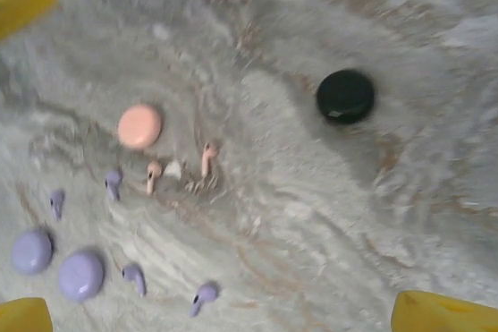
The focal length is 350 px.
Prompt: In order to align with the pink disc, should the arm translate left or right?
Response: left

Prompt: How far is it, along the gripper's heading, from the fingertips to the pinkish earbud seen at <211, 150>? No need to be exact.
Response: 25 cm

Prompt: if the hand moves 50 cm straight ahead, does it still fall short of the pink disc
Response: no

